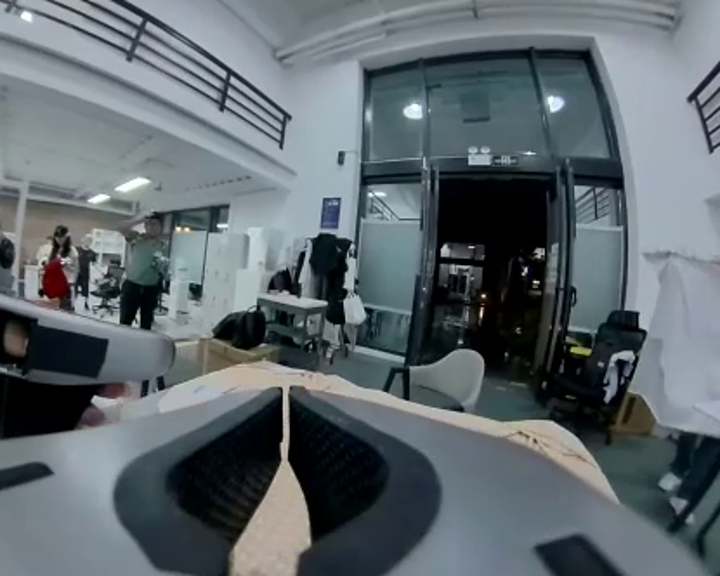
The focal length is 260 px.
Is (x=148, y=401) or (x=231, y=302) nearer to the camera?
(x=148, y=401)

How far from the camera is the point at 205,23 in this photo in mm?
1907

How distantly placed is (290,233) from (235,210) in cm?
126.1

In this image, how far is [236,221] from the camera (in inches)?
155.32

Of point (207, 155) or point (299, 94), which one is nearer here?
point (207, 155)

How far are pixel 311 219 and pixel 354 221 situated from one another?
0.609 meters

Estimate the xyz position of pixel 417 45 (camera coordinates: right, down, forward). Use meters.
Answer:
(1.027, -3.336, 2.921)

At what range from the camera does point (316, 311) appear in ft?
8.354

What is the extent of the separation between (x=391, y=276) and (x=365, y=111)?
99.00 inches

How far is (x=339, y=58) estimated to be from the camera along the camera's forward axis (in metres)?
3.285

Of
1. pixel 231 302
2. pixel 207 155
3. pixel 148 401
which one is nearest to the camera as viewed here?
pixel 148 401

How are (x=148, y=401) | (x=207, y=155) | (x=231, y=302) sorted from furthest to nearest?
(x=231, y=302), (x=207, y=155), (x=148, y=401)

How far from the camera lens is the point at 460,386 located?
1350 mm

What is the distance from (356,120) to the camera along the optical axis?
328.9 centimetres

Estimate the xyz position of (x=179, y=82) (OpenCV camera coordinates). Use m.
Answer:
(-1.787, -2.202, 1.829)

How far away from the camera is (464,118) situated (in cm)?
317.8

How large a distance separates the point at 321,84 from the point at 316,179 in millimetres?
1659

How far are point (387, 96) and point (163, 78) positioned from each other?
3.147 m

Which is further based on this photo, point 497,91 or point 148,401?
point 497,91

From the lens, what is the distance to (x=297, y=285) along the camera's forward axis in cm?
315.8

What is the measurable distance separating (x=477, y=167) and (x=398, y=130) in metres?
1.261

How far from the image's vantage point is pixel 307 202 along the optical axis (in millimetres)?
3543

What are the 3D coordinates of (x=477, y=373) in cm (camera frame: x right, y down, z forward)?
(58.0, 41.4, 126.8)
